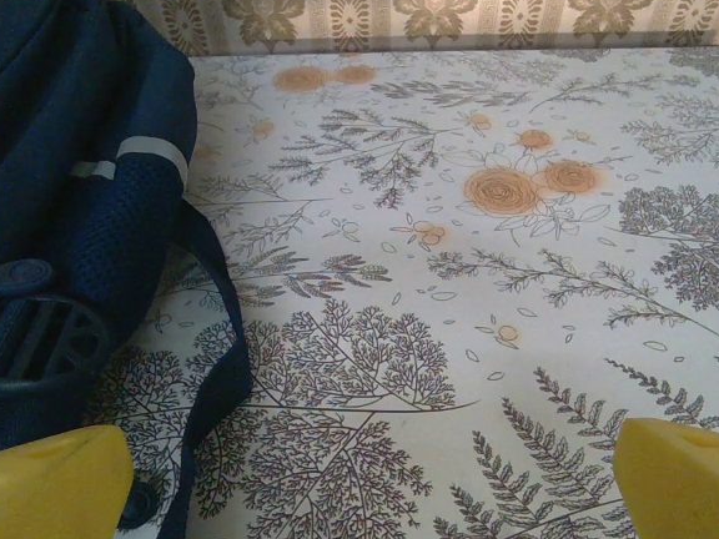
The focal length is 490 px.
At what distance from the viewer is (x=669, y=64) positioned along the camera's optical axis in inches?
13.81

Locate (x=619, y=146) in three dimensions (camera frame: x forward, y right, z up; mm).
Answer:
(286, 156, 74)

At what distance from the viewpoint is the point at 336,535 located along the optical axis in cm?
15.6

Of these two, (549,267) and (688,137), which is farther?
(688,137)

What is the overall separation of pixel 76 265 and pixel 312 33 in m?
0.324

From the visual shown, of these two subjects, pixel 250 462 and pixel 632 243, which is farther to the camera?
pixel 632 243

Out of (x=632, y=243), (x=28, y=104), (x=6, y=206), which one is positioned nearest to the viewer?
(x=6, y=206)

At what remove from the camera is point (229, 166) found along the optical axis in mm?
290

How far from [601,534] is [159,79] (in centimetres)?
26.2

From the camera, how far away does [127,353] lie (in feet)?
0.674

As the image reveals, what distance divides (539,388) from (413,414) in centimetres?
5.0

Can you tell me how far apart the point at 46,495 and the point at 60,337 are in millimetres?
91

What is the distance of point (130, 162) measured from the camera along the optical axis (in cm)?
19.8

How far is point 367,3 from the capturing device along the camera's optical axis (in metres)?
0.394

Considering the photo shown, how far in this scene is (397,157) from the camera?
28.8 centimetres

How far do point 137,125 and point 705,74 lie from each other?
14.79 inches

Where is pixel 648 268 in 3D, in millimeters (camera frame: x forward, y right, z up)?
(223, 134, 0)

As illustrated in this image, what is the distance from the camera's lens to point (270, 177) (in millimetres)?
280

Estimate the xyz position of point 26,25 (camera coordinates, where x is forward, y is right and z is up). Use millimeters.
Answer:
(222, -153, 112)

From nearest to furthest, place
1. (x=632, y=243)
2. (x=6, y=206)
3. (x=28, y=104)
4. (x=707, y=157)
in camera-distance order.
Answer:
(x=6, y=206)
(x=28, y=104)
(x=632, y=243)
(x=707, y=157)

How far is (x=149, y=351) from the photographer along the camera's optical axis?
0.206 meters

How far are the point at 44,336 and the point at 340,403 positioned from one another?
0.331ft

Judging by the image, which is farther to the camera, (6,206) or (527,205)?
(527,205)
